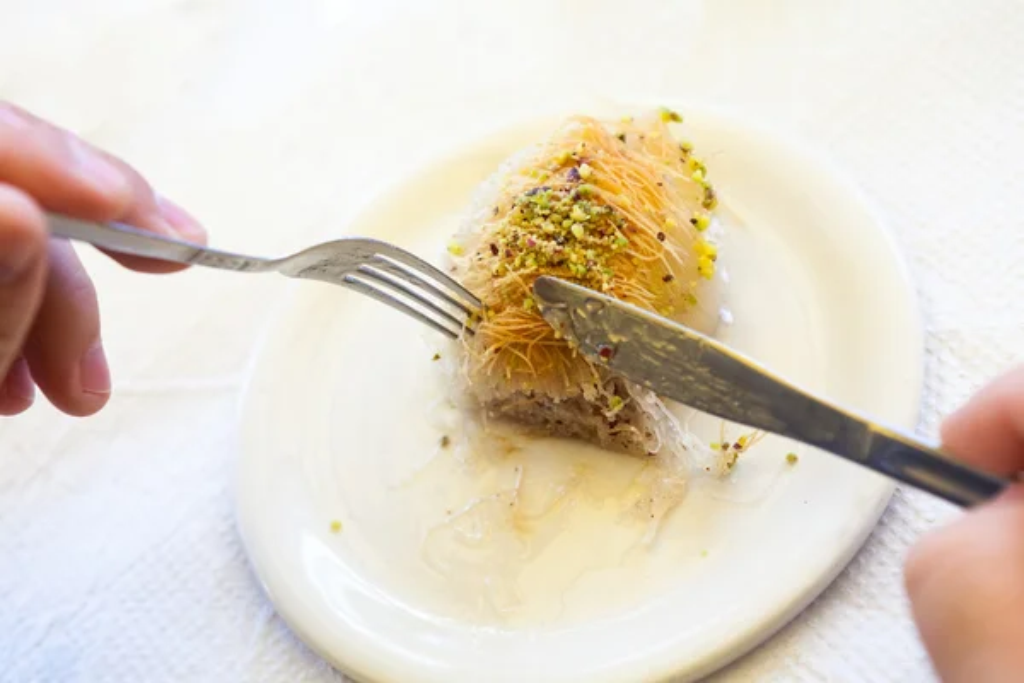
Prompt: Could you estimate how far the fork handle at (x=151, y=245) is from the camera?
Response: 28.1 centimeters

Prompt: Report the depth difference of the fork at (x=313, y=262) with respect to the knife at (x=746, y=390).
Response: 5.9 centimeters

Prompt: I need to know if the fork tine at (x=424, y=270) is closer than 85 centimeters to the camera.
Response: Yes

